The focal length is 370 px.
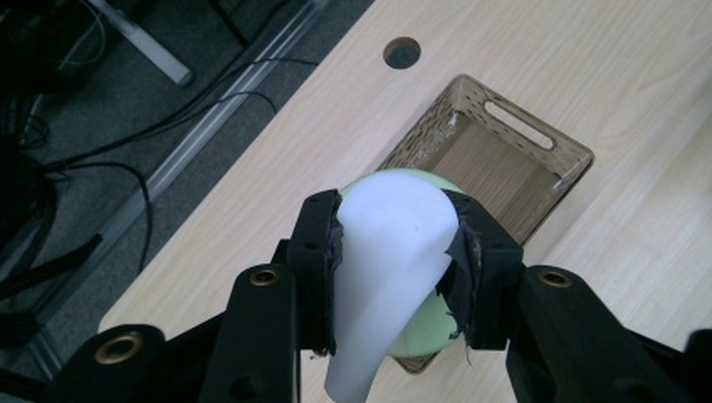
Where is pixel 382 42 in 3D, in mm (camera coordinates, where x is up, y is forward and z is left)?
(214, 490, -35)

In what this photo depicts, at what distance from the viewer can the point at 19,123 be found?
55.37 inches

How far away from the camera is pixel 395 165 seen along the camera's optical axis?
40.4 centimetres

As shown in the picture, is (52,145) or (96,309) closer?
(96,309)

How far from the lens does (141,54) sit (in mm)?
1411

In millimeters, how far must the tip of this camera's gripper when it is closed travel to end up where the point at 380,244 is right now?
20

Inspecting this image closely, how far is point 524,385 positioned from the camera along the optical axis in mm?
67

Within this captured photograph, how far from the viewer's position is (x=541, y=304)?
0.062 meters

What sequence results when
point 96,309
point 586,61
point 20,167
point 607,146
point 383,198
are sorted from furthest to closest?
1. point 20,167
2. point 96,309
3. point 586,61
4. point 607,146
5. point 383,198

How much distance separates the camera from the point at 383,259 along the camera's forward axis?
9.3 centimetres

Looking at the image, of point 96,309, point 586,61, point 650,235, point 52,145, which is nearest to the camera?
point 650,235

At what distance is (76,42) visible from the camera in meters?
1.480

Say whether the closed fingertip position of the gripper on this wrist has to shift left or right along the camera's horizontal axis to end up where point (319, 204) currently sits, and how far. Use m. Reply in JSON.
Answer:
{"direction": "left", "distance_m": 0.020}

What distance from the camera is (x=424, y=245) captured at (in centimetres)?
9.3

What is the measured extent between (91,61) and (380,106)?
5.019 ft

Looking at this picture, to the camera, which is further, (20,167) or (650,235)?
(20,167)

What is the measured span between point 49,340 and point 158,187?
2.046 feet

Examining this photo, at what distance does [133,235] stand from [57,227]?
0.334 metres

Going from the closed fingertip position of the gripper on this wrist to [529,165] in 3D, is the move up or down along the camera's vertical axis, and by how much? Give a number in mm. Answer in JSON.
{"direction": "up", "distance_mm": 49}

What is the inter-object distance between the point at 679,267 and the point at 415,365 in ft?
0.926

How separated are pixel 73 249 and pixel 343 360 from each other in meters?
1.555

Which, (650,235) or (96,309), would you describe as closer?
(650,235)

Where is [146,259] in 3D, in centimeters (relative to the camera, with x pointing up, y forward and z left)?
(-19.1, 120.5, 69.5)

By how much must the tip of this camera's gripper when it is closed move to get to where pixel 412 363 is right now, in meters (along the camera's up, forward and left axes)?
(-0.138, 0.212, -0.041)

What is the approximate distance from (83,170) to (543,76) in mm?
1541

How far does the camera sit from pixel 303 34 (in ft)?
4.200

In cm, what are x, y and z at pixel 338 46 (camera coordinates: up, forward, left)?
(21.6, 50.4, 2.4)
